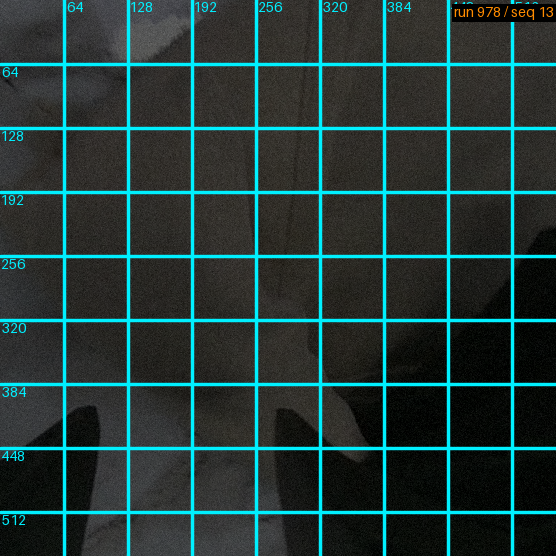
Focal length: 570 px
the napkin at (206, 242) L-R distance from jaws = 0.6cm to the right
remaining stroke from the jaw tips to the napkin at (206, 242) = 3.7cm
